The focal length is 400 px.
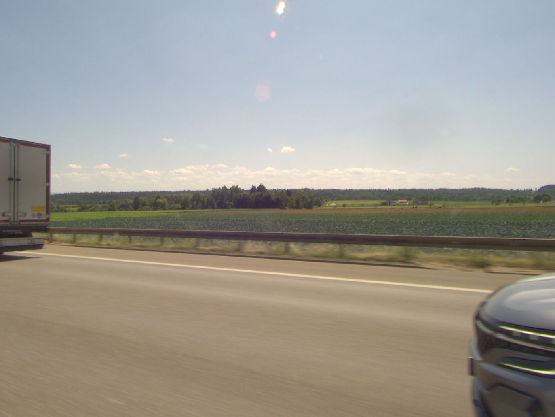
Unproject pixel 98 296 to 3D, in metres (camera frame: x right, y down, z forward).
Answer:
(-3.38, 1.60, 7.19)

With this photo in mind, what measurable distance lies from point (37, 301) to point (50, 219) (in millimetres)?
7230

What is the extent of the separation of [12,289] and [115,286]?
203 cm

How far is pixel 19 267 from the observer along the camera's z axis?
436 inches

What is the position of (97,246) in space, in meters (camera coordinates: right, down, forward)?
(-8.27, 1.69, 17.50)

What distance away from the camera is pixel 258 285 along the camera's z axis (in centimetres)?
868

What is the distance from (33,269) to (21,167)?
11.1ft

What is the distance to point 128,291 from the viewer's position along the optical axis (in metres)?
7.79

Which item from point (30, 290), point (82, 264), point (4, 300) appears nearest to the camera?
point (4, 300)

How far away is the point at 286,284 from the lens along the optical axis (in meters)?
9.01

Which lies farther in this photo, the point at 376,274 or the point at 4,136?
the point at 4,136

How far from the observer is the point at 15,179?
11738 mm

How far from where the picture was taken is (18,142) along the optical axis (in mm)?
11838

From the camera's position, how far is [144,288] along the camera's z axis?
809cm

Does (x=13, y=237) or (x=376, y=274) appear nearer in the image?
(x=376, y=274)

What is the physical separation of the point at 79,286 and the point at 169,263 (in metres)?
4.21

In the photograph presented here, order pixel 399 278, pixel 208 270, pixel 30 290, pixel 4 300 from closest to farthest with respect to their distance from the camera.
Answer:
pixel 4 300 < pixel 30 290 < pixel 399 278 < pixel 208 270

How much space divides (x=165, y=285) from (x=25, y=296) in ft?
8.94

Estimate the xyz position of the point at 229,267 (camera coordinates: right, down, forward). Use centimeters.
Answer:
(-142, 167, 1165)

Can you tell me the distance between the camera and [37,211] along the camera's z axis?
487 inches

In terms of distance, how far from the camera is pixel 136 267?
11383 millimetres

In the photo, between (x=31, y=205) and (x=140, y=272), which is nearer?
(x=140, y=272)

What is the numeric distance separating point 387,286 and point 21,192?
11.1m
